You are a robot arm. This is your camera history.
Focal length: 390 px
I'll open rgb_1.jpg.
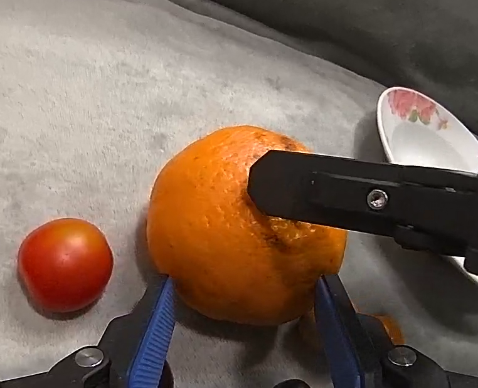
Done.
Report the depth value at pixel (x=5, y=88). 15.5cm
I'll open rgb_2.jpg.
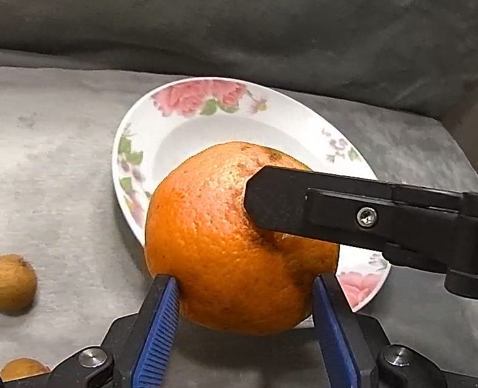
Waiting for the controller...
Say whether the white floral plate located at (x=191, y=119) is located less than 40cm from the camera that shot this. yes
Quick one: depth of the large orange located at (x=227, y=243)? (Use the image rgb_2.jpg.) 11.6cm
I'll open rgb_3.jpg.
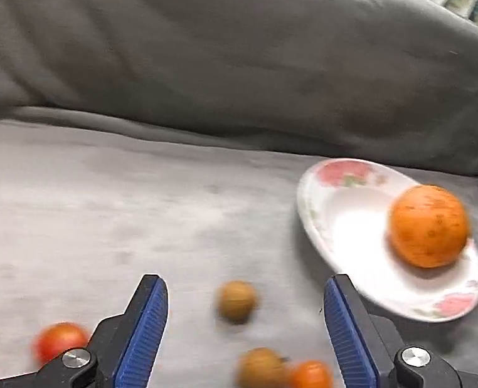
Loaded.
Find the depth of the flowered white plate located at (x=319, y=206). 31.1cm
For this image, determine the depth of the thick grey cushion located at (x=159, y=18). 28.0cm
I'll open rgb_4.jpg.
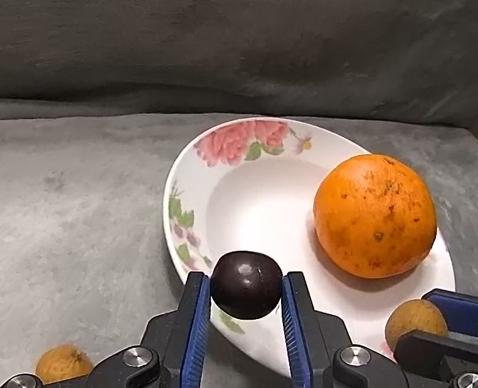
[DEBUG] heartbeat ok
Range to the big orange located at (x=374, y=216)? 19.1cm
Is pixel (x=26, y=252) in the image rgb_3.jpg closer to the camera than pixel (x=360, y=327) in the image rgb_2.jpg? no
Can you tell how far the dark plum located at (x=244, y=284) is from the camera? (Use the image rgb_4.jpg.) 11.6cm
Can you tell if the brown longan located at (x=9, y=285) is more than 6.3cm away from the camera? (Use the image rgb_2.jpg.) yes
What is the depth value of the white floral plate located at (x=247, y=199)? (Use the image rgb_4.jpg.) 23.4cm
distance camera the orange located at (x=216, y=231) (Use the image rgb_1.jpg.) 11.3cm
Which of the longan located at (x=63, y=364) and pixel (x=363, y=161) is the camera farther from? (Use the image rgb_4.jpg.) pixel (x=363, y=161)
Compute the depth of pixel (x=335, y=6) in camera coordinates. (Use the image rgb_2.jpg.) 29.3cm
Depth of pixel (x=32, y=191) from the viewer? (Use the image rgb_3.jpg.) 26.2cm
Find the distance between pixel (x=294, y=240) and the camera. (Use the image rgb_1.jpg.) 11.6cm
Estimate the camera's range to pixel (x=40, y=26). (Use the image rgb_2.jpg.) 23.2cm
